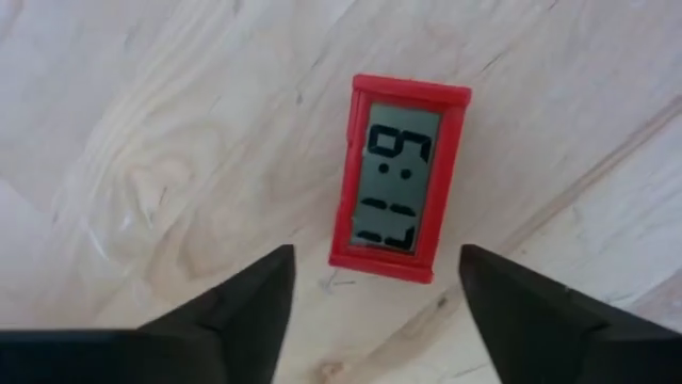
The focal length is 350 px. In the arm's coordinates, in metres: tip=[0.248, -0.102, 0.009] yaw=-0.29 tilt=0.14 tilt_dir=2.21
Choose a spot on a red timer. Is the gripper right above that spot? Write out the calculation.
Red timer: pixel (400, 175)
Where the gripper would land: (375, 255)
Offset right in the image ≈ 0.007 m
Offset up in the image ≈ 0.026 m
Image right, in the arm's axes = (cos(yaw), sin(yaw)) = (cos(-0.29), sin(-0.29)) = (0.958, -0.286)
Image up, in the arm's axes = (-sin(yaw), cos(yaw)) = (0.286, 0.958)
Move = offset right · image right + offset up · image up = 0.007 · (0.958, -0.286) + 0.026 · (0.286, 0.958) = (0.014, 0.023) m
Target = tip + move = (0.248, -0.102) + (0.014, 0.023) = (0.262, -0.079) m
Length of the move = √(0.014² + 0.023²) = 0.027 m
Lined up (within 0.02 m)? 0.027 ≥ 0.02, so no
